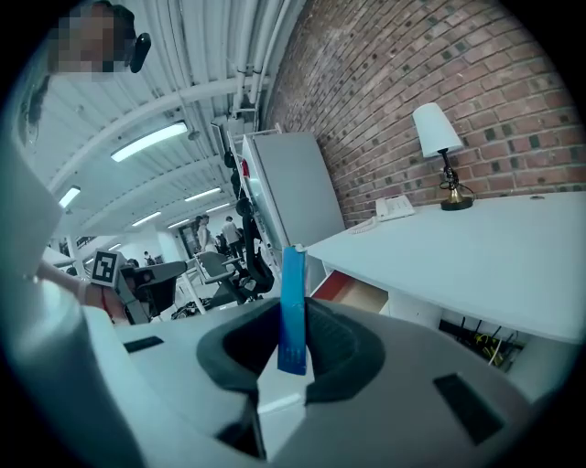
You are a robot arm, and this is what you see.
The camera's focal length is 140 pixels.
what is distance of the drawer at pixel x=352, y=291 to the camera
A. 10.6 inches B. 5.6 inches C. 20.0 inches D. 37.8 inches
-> C
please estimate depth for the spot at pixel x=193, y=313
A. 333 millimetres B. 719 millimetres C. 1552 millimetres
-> C
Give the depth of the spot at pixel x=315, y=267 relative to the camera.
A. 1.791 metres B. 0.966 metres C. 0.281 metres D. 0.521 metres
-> B
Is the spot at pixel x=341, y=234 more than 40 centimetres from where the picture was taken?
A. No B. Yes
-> B
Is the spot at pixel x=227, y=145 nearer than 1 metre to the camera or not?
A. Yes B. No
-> B
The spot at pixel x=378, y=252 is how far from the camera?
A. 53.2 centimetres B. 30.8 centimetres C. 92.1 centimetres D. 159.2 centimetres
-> B
